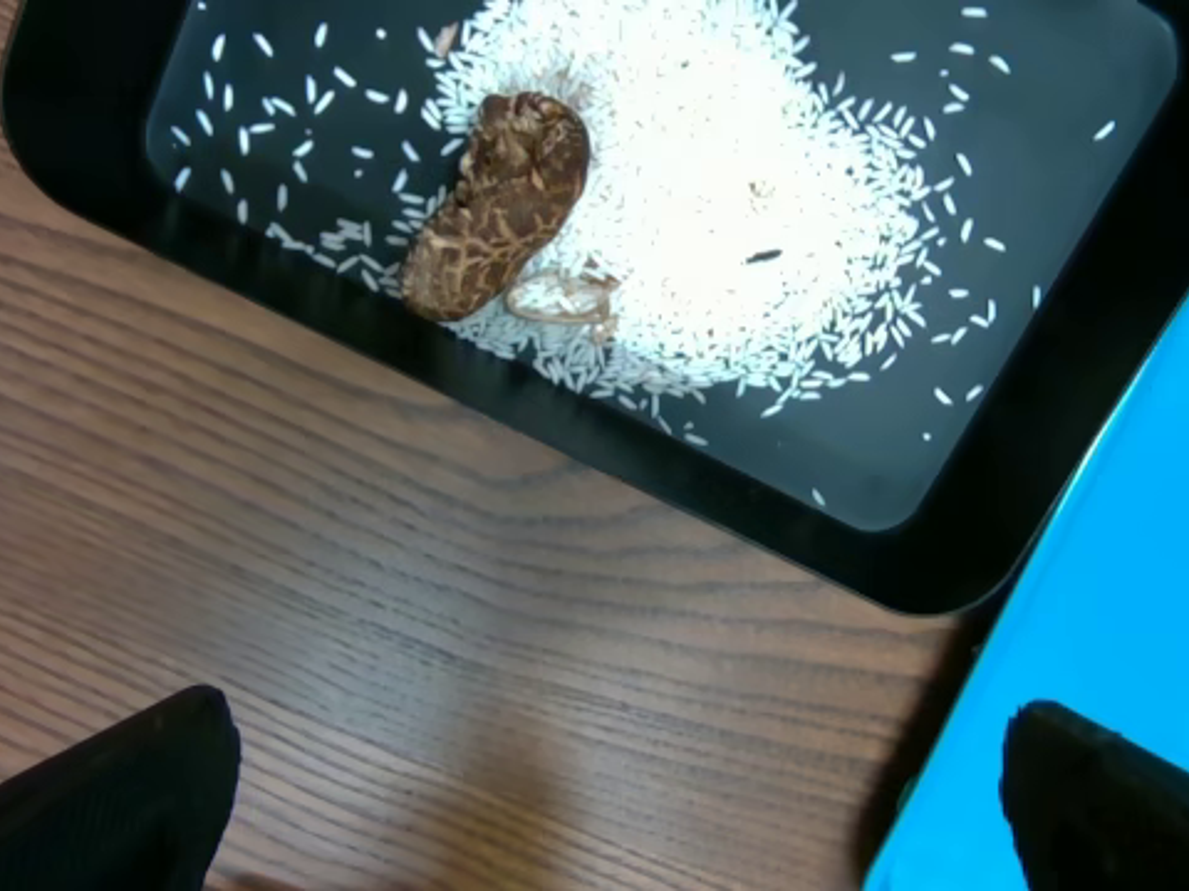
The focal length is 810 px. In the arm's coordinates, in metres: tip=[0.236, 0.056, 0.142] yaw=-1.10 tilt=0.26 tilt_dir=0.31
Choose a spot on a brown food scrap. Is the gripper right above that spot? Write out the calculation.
Brown food scrap: pixel (491, 201)
Where the gripper would land: (602, 479)
Gap right in the picture ≈ -0.028 m
Gap up in the picture ≈ 0.071 m
Picture right, in the arm's axes = (cos(yaw), sin(yaw)) = (cos(-1.10), sin(-1.10)) = (0.454, -0.891)
Picture up, in the arm's axes = (-sin(yaw), cos(yaw)) = (0.891, 0.454)
Move = gap right × picture right + gap up × picture up = -0.028 × (0.454, -0.891) + 0.071 × (0.891, 0.454) = (0.051, 0.057) m
Target = tip + move = (0.236, 0.056) + (0.051, 0.057) = (0.287, 0.113) m
Distance to move = √(0.051² + 0.057²) = 0.076 m
Lined up (within 0.02 m)? 0.076 ≥ 0.02, so no
